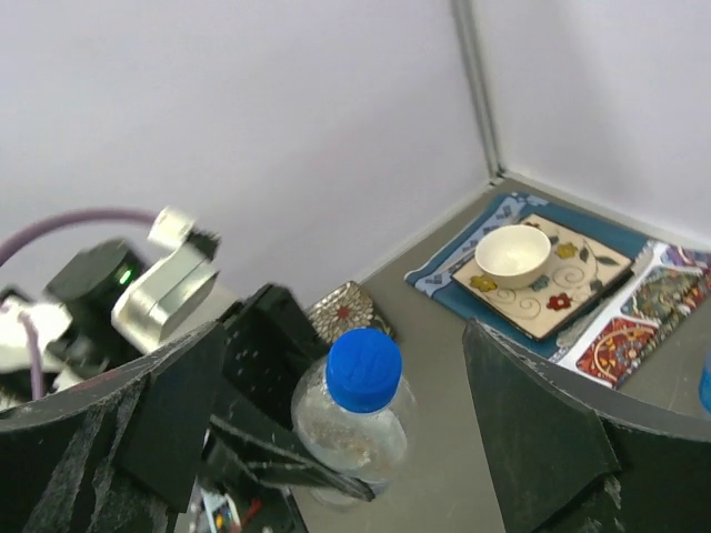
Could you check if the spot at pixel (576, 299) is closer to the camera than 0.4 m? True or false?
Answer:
False.
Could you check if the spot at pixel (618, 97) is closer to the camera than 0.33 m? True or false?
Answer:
False.
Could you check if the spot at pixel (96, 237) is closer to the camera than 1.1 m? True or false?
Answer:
True.
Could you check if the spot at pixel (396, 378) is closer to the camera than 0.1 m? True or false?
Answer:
False.
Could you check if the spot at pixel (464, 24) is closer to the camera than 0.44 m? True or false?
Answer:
False.
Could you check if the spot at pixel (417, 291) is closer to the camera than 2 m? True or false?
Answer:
True.
